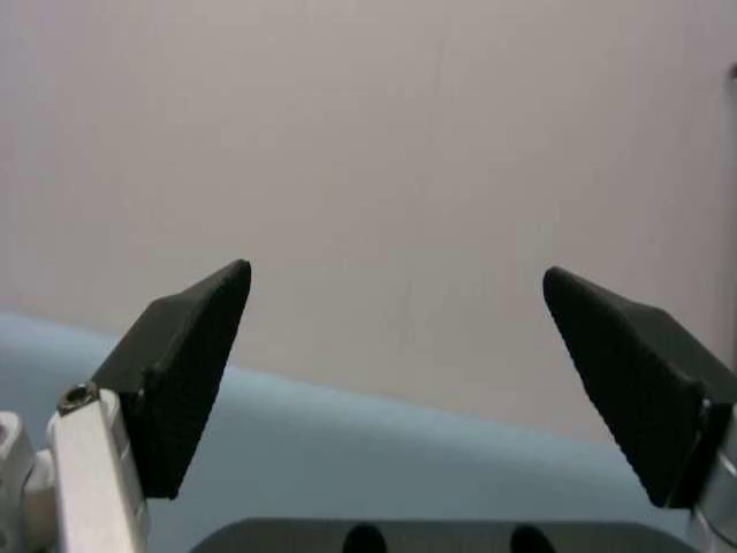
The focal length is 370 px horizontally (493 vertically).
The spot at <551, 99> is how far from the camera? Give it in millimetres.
778mm

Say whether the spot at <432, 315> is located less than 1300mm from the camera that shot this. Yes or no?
yes

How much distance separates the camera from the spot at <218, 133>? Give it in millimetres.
682mm

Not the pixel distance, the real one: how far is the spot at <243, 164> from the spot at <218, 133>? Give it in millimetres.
62mm

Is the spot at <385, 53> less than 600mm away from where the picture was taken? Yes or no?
no

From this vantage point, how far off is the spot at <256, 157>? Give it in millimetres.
690mm

